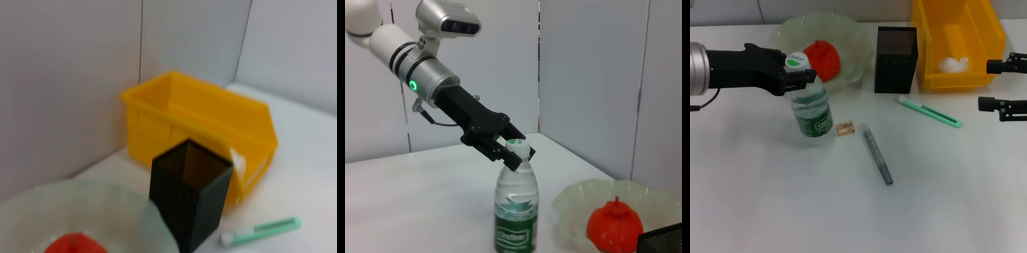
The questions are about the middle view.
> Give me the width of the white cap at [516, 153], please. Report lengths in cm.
The estimated width of the white cap at [516, 153] is 3.3 cm.
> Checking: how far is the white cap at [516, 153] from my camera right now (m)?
The white cap at [516, 153] is at a depth of 0.440 m.
